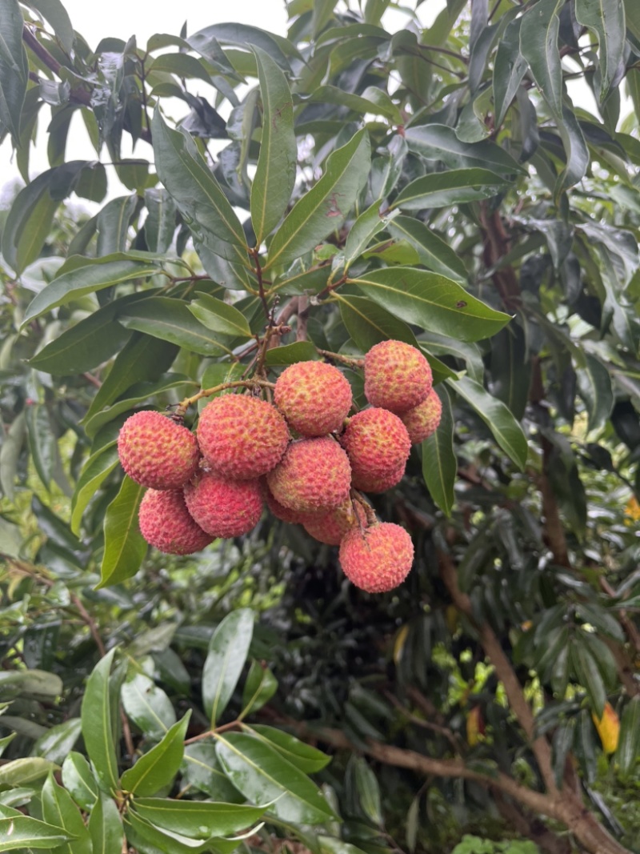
How far away does the lychee stem at (222,387) sit from the point where this was shot (cm)? Reply in plain English.
Maybe 36.2 cm.
Judge whether the lychee cluster lies more than 50 cm away from the camera.
No.
Please compare the surface at (97,347) and the green leaf at (273,149) and say which is nearer to the camera. Reply in plain English.
I'd say the green leaf at (273,149).
Could you figure out which of the red lychee fruit at (242,436) and the surface at (162,84) is farther away? Reply in plain English.
the surface at (162,84)
Depth estimate for the surface at (388,414), please. (Unit: cm) Reply in plain English.
Roughly 36.7 cm from the viewpoint.
how far the lychee stem at (222,387) from the red lychee fruit at (242,436)
(Unit: cm) Reply in plain English.
Around 3.0 cm.
Find the distance between the lychee cluster at (290,461) and the green leaf at (273,149). (Unit: cm) Reply in plain English.
Best guess: 12.9 cm.
